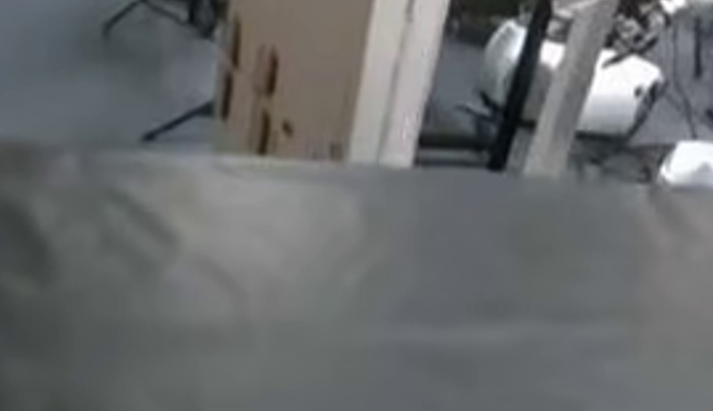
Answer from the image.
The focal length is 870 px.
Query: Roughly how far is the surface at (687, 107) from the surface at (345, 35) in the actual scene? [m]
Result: Approximately 2.576 m.
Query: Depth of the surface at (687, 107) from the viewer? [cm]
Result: Approximately 354.7 cm.
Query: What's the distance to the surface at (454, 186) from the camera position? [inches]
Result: Approximately 23.8 in.
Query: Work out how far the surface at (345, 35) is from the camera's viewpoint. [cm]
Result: Approximately 129.0 cm.
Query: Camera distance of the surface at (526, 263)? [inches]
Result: Approximately 21.0 in.
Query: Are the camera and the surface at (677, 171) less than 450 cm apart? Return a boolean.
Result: True
